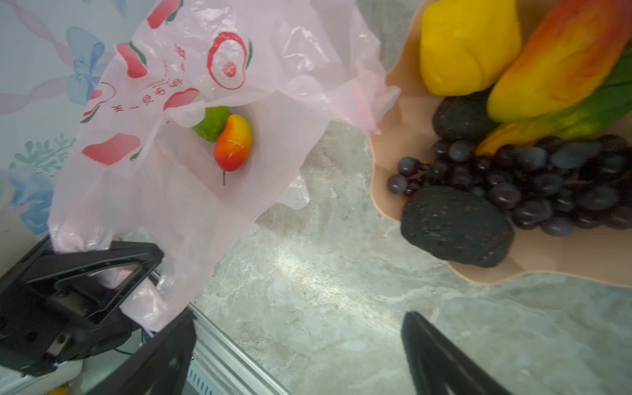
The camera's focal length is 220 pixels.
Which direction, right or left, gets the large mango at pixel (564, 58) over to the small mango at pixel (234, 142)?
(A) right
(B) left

(B)

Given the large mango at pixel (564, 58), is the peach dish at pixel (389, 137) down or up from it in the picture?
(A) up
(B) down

(B)

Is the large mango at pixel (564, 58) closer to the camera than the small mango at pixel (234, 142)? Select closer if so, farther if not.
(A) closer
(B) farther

(A)

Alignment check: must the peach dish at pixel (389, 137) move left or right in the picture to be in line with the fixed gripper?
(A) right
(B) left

(B)

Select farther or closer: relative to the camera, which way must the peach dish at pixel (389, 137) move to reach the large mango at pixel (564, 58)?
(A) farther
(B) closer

(B)

